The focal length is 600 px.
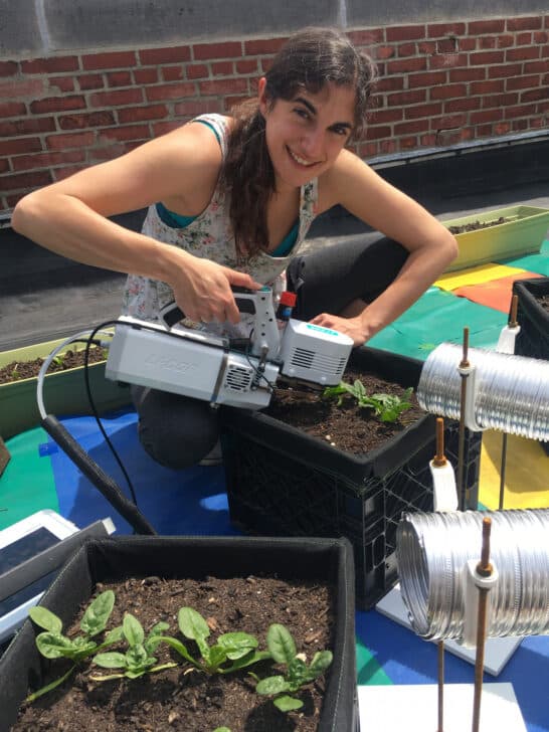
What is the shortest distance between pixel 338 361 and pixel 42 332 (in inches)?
74.0

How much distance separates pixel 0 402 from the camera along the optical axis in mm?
1951

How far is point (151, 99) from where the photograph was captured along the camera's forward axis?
3207 mm

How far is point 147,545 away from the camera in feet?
3.21

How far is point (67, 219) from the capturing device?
1.31 m

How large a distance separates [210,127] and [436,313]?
1.48m

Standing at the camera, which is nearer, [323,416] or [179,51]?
[323,416]

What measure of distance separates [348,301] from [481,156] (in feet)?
9.37

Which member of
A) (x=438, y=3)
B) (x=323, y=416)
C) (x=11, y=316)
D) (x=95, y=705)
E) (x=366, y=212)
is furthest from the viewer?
(x=438, y=3)

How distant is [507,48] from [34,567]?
429cm

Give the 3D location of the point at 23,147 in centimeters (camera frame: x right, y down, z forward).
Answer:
(-126, -110, 304)

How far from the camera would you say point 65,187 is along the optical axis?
1334 millimetres

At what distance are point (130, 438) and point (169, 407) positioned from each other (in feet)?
1.80

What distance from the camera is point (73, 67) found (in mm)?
3000

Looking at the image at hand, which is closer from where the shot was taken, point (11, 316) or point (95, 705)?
point (95, 705)

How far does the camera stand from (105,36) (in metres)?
3.03

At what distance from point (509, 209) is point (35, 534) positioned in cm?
314

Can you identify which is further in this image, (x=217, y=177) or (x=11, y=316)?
(x=11, y=316)

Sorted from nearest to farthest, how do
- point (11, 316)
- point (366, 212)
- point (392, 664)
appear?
point (392, 664) < point (366, 212) < point (11, 316)

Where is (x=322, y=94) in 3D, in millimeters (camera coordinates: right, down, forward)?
(99, -564, 1254)

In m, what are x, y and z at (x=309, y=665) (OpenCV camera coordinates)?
(0.05, 0.40, 0.81)

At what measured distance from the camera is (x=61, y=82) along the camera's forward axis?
9.86 ft

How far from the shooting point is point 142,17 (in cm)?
306
